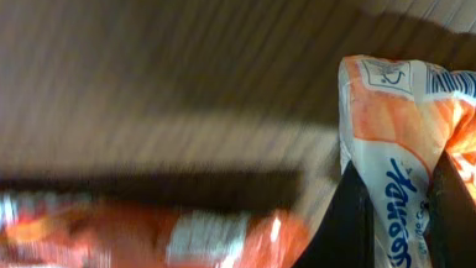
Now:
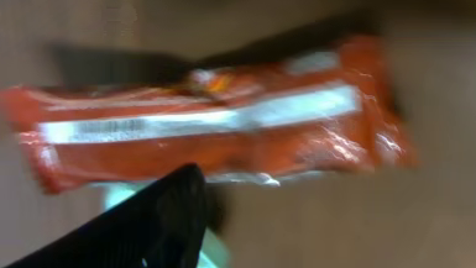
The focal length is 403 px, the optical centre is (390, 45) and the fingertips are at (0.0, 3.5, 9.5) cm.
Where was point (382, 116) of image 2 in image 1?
out of view
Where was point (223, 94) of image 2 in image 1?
[36, 248]
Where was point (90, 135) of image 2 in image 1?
out of view
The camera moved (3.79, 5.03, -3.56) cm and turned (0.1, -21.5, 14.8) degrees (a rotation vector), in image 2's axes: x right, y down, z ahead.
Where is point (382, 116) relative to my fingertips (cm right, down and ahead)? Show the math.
Same point in image 1: out of view, so can't triangulate
Depth by eye ≈ 14.9 cm
Right of the camera = (x - centre x) × depth / focal length = (382 - 390) × 14.9 / 403 = -0.3 cm
Down from the camera = (y - centre y) × depth / focal length = (116 - 45) × 14.9 / 403 = 2.6 cm
From the fingertips = (right, down, depth) - fingertips = (-0.3, 2.6, 14.9) - (0.0, 3.5, 9.5) = (-0.3, -0.9, 5.4) cm
If I closed now, would that point be between the fingertips? no
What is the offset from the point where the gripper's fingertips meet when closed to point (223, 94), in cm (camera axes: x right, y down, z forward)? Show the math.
Same point in image 1: (36, 248)
Lens distortion: small
Corrected for the turn = (36, 248) rotated by (-0.1, 21.5, -14.8) degrees = (291, 263)
Shift in y = 263 - 94 = 169 px
Pixels from centre = 263 - 45 = 218 px
Depth = (focal length × move down - pixels from centre × move ahead) / shift = (403 × 5.03 - 218 × (-3.56)) / 169 = (2027.09 - (-776.08)) / 169 = 2803.17 / 169 = 16.6 cm
Right of the camera = (x - centre x) × depth / focal length = (223 - 390) × 16.6 / 403 = -6.9 cm
Down from the camera = (y - centre y) × depth / focal length = (94 - 45) × 16.6 / 403 = 2.0 cm
From the fingertips = (right, down, depth) - fingertips = (-6.9, 2.0, 16.6) - (0.0, 3.5, 9.5) = (-6.9, -1.5, 7.1) cm
If I closed now, would that point be between the fingertips? no
